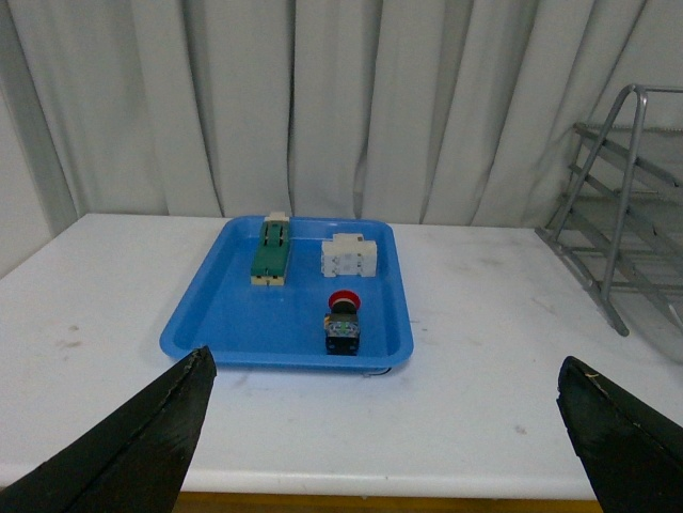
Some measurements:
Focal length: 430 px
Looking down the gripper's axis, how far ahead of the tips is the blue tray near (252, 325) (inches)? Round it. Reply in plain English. The approach depth from the fingertips to the blue tray near (252, 325) is about 13 inches.
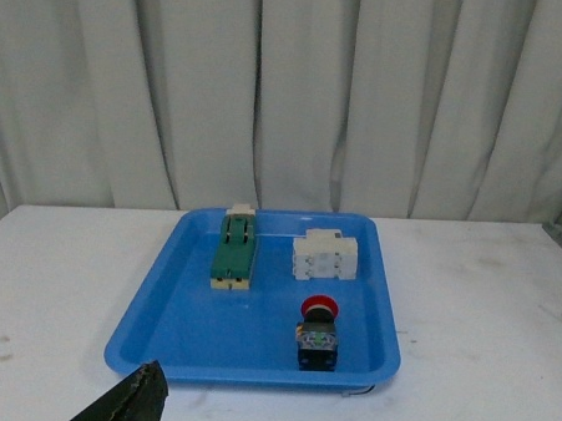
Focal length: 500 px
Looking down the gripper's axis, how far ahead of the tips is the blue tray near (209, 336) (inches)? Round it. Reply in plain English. The approach depth from the fingertips to the blue tray near (209, 336) is about 13 inches.
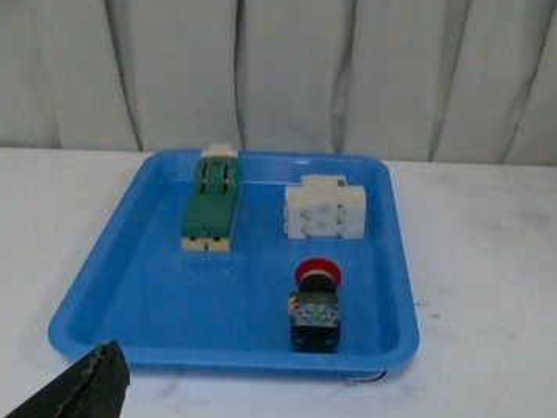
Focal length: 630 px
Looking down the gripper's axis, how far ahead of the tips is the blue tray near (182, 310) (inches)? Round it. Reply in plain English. The approach depth from the fingertips to the blue tray near (182, 310) is about 13 inches.
